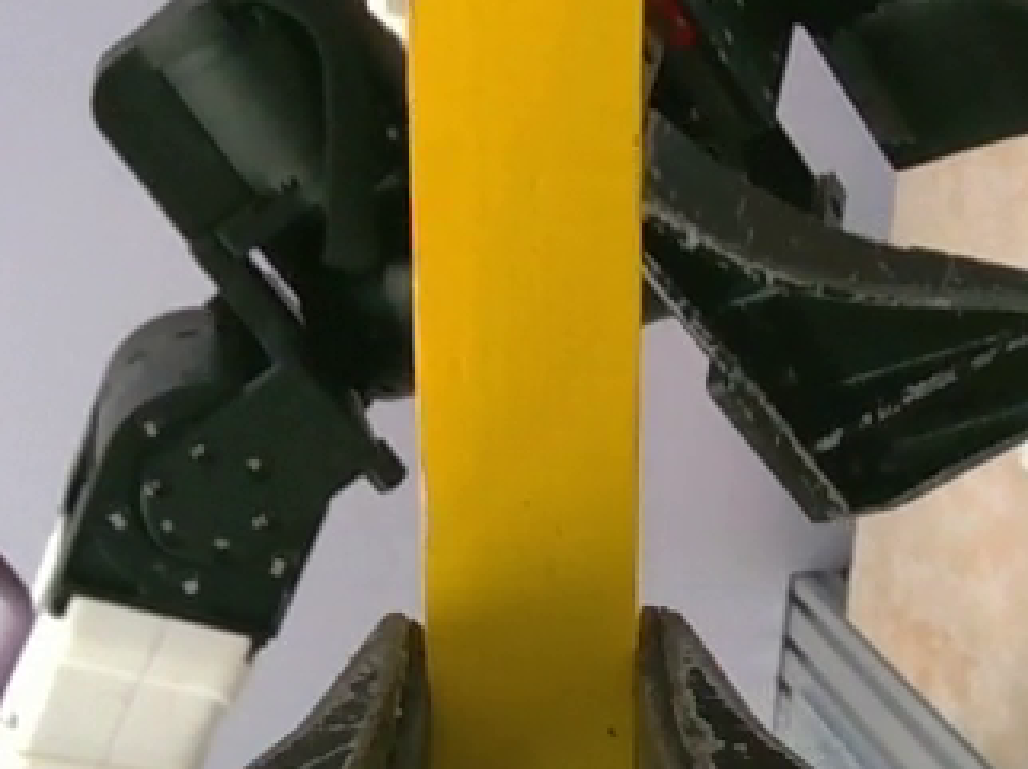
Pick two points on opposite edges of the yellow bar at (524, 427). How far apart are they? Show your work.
Actual size ≈ 1.8 cm
Edge pixels: (423, 427), (633, 427)
Size in the image = 633 − 423 = 210 px
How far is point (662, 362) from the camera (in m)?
0.746
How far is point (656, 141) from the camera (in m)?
0.247
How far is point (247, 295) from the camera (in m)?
0.329
